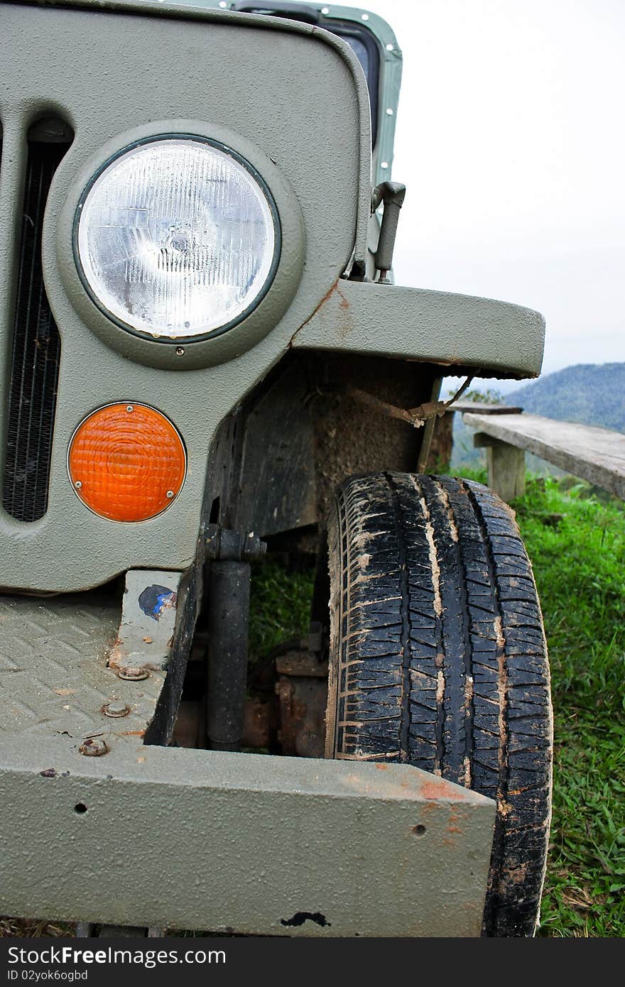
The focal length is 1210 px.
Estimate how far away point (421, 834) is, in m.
0.87
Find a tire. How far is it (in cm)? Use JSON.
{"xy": [444, 658], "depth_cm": 111.9}
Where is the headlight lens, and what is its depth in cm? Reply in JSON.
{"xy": [177, 239], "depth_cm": 103.5}
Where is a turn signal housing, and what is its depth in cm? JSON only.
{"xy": [126, 462], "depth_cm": 108.1}
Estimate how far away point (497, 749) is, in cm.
109.2
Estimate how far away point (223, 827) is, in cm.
86.4
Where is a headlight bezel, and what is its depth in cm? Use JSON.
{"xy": [219, 336], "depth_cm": 105.1}
